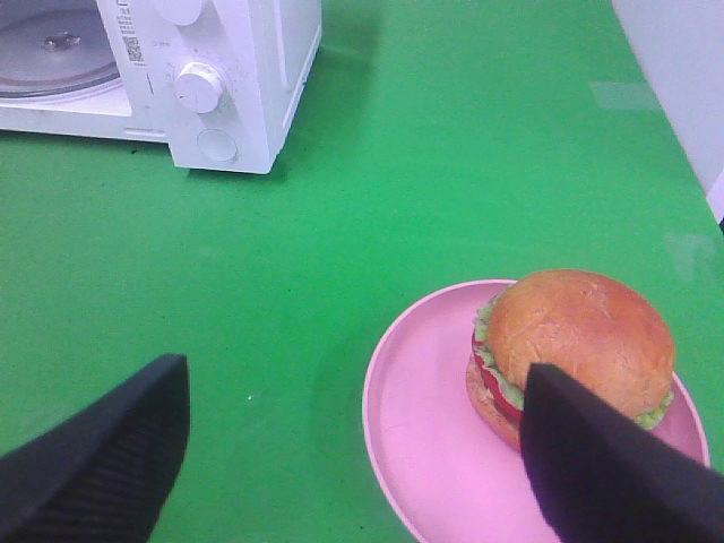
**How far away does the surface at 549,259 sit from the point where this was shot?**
492 mm

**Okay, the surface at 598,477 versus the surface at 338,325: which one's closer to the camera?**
the surface at 598,477

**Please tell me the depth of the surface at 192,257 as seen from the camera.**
486 mm

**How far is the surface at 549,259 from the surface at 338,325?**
194 mm

